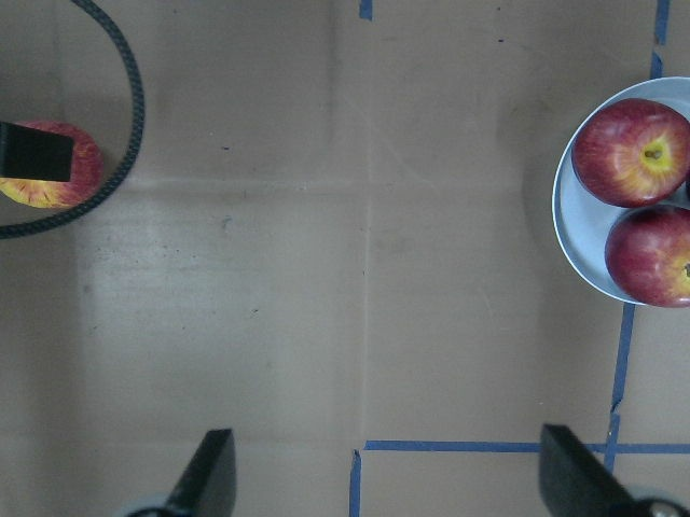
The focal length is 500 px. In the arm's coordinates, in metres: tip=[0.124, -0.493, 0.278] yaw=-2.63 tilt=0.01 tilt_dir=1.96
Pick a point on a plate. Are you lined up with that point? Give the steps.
Plate: at (583, 220)
Going straight down, the gripper lands at: (364, 289)
Gap right in the image ~ 0.179 m
Gap up in the image ~ 0.055 m
Image right, in the arm's axes = (cos(yaw), sin(yaw)) = (cos(-2.63), sin(-2.63)) = (-0.872, -0.490)
Image up, in the arm's axes = (-sin(yaw), cos(yaw)) = (0.490, -0.872)
Move = gap right * image right + gap up * image up = 0.179 * (-0.872, -0.490) + 0.055 * (0.490, -0.872) = (-0.129, -0.136) m
Goal = tip + move = (0.124, -0.493) + (-0.129, -0.136) = (-0.005, -0.629) m
Distance to move = sqrt((-0.129)**2 + (-0.136)**2) = 0.187 m
Lined up (within 0.02 m)? 0.187 >= 0.02, so no
